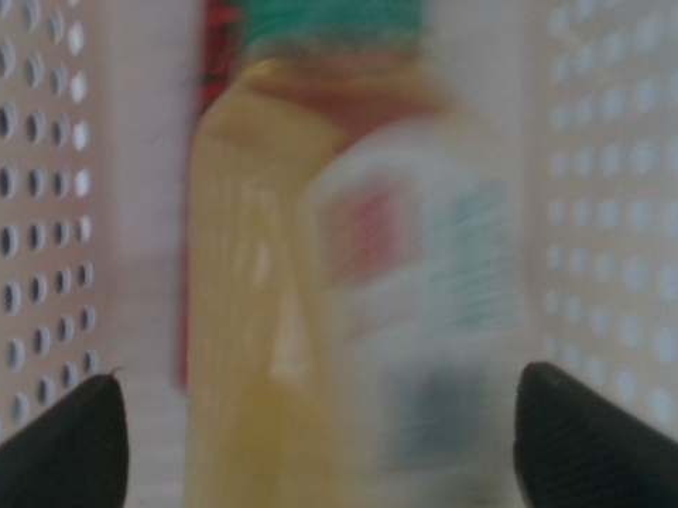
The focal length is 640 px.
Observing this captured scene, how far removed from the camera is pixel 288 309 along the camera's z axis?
13.9 centimetres

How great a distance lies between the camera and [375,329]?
144 mm

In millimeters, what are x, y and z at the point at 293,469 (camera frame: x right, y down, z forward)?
(-10, 48, 142)

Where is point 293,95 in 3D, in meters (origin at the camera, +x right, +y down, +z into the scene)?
(-0.012, -0.042, 0.167)

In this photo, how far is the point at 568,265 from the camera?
0.21m

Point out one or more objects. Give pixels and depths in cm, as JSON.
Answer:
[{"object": "yellow tea bottle", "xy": [312, 268], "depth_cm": 14.0}]

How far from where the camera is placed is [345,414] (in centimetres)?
14.3

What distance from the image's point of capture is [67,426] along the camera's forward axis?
0.308ft

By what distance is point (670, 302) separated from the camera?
171 mm

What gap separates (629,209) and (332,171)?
9.3cm

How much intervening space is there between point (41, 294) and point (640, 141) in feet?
0.56

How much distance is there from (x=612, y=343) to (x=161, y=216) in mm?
147

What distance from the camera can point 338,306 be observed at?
0.464 ft

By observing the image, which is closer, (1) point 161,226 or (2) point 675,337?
(2) point 675,337

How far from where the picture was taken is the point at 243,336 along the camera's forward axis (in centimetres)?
14.1

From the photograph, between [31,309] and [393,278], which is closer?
[393,278]

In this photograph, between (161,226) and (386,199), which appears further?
(161,226)
